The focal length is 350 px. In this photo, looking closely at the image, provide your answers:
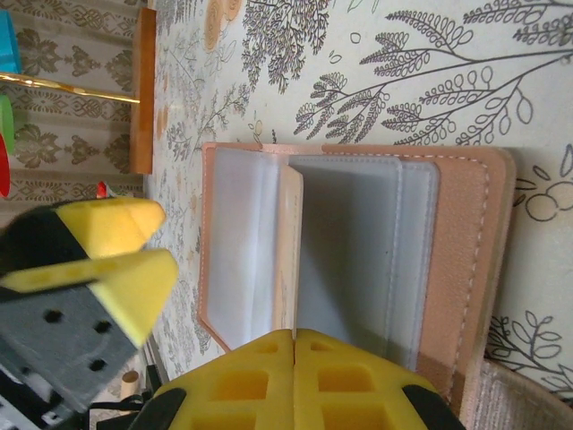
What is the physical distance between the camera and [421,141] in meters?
0.085

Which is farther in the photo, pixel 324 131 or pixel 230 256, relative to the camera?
pixel 230 256

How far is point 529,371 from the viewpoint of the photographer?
6.3 cm

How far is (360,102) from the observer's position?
0.342 ft

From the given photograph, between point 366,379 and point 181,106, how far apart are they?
30.1 centimetres

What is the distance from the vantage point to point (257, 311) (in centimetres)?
15.9

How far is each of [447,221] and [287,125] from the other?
8.6 centimetres

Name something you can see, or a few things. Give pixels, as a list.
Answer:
- tan card [288, 243]

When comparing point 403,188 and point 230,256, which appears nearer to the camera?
point 403,188

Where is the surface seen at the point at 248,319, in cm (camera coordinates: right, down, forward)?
(-1.9, 4.9, 16.5)

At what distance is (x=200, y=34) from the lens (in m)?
0.261

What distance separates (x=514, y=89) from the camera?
0.066 m

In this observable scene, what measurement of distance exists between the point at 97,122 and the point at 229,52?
0.484 metres

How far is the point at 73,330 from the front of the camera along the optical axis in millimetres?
133

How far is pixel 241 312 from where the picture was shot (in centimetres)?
17.1

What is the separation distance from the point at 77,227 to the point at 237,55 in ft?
0.477

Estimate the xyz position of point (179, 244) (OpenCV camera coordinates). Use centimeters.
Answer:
(-10.1, 2.7, 32.2)

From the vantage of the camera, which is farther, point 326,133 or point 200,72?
point 200,72
